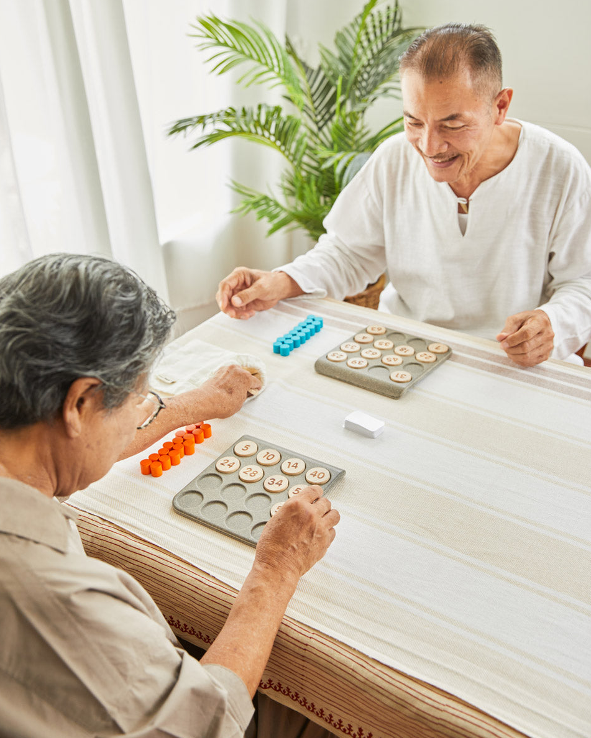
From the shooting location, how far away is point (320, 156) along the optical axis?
2.90 metres

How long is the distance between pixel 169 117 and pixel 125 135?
1.33 feet

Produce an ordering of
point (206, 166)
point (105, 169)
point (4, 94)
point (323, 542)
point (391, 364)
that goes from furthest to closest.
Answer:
point (206, 166), point (105, 169), point (4, 94), point (391, 364), point (323, 542)

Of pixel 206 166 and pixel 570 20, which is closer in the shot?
pixel 570 20

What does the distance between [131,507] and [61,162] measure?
1715 mm

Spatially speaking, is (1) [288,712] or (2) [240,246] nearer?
(1) [288,712]

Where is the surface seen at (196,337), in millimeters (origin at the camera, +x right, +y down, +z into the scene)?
(-264, -84, 1746)

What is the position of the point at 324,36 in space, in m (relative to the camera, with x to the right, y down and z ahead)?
(0.15, -1.70, 3.34)

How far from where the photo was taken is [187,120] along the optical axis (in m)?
2.69

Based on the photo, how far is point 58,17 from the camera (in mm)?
2244

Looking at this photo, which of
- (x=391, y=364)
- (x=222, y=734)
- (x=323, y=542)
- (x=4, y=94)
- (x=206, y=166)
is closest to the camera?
(x=222, y=734)

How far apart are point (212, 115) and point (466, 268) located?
1.33 meters

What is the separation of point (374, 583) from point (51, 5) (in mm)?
2196

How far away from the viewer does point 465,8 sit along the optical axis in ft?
9.54

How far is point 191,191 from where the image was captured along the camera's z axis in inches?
126

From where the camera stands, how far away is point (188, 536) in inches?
43.9

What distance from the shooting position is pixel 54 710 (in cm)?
73

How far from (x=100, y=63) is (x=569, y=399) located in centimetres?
205

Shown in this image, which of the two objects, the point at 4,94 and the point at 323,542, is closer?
the point at 323,542

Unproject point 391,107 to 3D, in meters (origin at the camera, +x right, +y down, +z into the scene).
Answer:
(0.48, -1.32, 3.28)

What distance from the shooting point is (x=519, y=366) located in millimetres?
1623

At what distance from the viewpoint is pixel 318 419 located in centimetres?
141

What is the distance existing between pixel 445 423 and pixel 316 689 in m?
0.64
